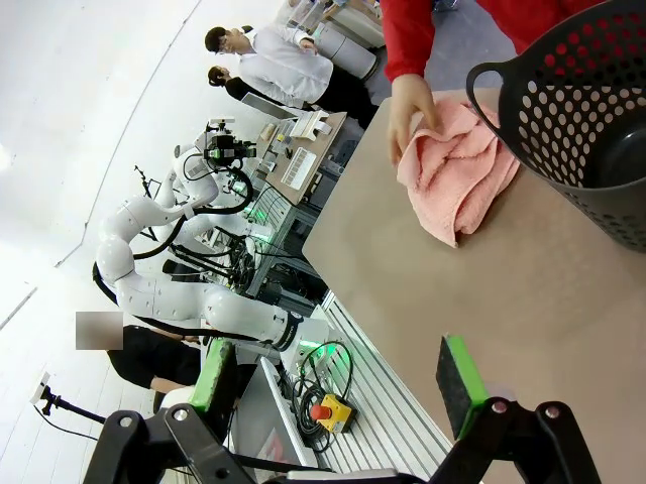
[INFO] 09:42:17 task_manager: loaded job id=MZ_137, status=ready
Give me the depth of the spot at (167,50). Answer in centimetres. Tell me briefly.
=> 296.4 cm, roughly.
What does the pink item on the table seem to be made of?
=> It seems to be made of soft, fluffy fabric.
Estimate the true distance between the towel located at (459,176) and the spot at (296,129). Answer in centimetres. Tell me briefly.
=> Roughly 201.0 cm in a straight line.
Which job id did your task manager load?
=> MZ_137
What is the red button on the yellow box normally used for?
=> Stopping a machine in an emergency.
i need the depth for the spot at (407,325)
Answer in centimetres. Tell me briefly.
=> I'd estimate 64.2 cm.
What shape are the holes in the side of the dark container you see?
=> The holes are round.
